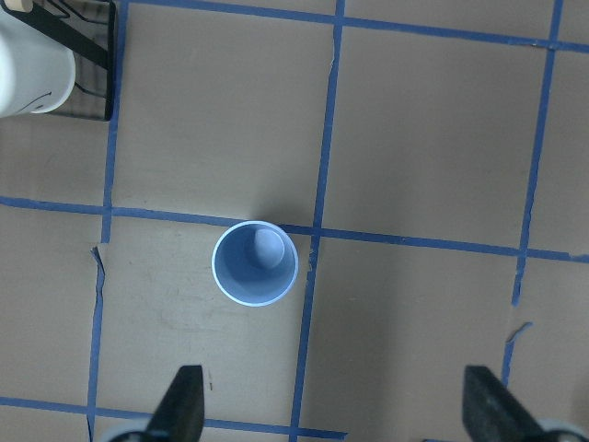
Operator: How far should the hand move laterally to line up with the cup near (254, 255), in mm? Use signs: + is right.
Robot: -64
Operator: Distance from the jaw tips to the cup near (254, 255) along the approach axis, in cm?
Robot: 33.0
